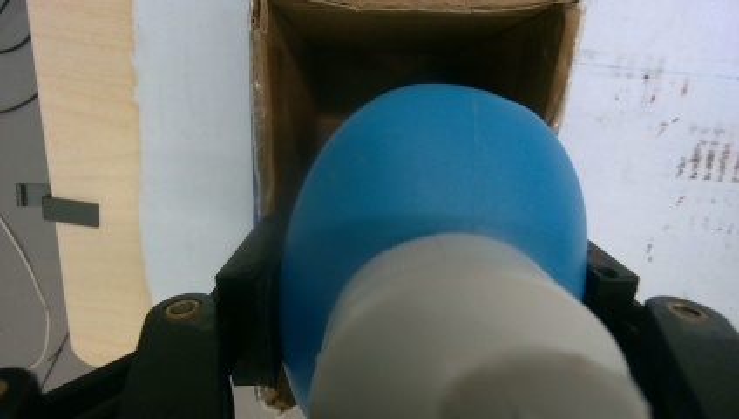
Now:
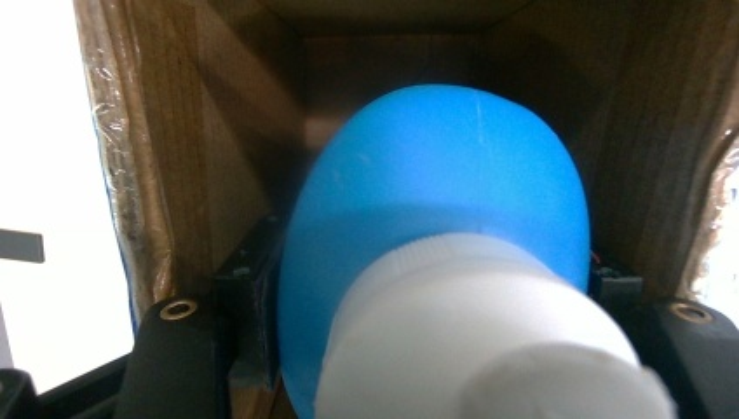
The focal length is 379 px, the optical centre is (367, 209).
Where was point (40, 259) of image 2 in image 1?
[97, 225]
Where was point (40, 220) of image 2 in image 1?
[98, 192]
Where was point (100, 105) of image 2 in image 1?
[250, 101]
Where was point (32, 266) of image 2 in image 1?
[88, 230]
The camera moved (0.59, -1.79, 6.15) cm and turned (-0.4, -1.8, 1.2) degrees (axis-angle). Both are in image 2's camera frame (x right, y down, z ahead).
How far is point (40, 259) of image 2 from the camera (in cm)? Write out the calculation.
Same point in image 1: (97, 225)
Lens distortion: small
Corrected for the turn = (97, 225) rotated by (0.4, 1.8, -1.2) degrees = (115, 227)
Shift in x = 115 - 40 = 75 px
Pixels from centre = 115 - 367 = -252 px
Depth = (focal length * move right - pixels from centre * move ahead) / shift = (379 * 0.59 - (-252) * 6.15) / 75 = (223.61 - (-1549.8)) / 75 = 1773.41 / 75 = 23.6 cm
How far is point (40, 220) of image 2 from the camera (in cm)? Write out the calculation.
Same point in image 1: (98, 192)
Lens distortion: small
Corrected for the turn = (98, 192) rotated by (0.4, 1.8, -1.2) degrees = (115, 195)
Shift in x = 115 - 40 = 75 px
Pixels from centre = 115 - 367 = -252 px
Depth = (focal length * move right - pixels from centre * move ahead) / shift = (379 * 0.59 - (-252) * 6.15) / 75 = (223.61 - (-1549.8)) / 75 = 1773.41 / 75 = 23.6 cm
